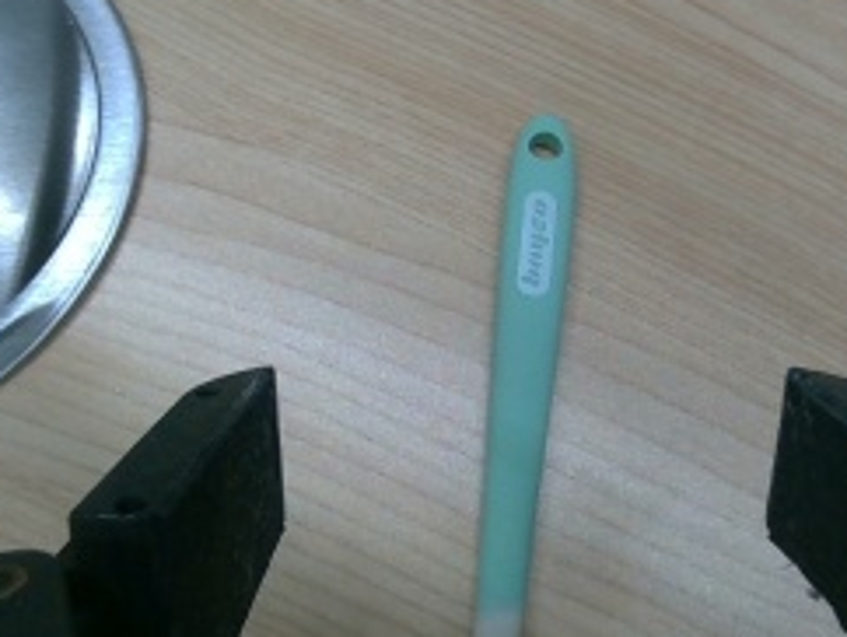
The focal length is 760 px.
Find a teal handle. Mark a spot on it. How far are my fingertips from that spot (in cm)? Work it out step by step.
Where the fingertips would meet: pixel (524, 411), depth ~ 11.2 cm
Teal handle: pixel (540, 187), depth ~ 16.7 cm
Ahead = object depth - fingertip depth = 16.7 - 11.2 = 5.5 cm
Right of the fingertips ~ 0.8 cm
Down from the fingertips ~ -4.6 cm
Straight-line distance = sqrt(ahead**2 + right**2 + down**2) = sqrt(5.5**2 + 0.8**2 + (-4.6)**2) = 7.2 cm
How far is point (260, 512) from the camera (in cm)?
9.3
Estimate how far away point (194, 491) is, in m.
0.072
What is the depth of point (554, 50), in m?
0.185
